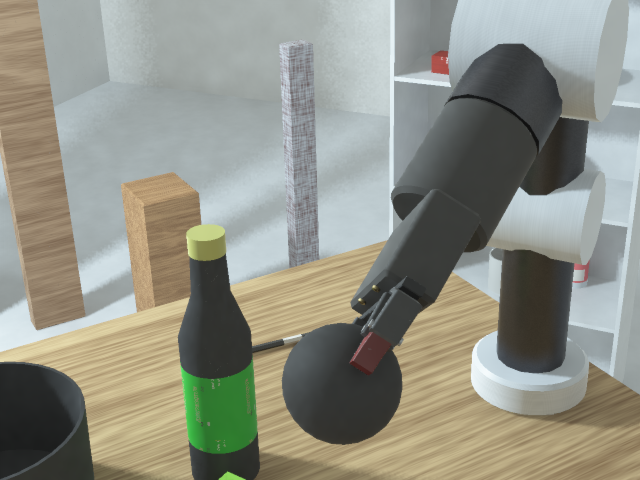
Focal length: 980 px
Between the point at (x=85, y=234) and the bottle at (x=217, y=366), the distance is 253.9 centimetres.
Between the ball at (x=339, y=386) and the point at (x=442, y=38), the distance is 183.6 centimetres.
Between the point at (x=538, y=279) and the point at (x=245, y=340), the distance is 27.4 centimetres.
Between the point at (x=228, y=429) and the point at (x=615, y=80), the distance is 41.2 centimetres.
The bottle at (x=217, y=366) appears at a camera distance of 78.0 centimetres.
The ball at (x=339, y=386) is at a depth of 50.9 centimetres.
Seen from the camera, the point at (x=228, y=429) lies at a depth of 80.8 centimetres.
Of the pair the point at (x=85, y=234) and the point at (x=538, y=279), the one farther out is the point at (x=85, y=234).
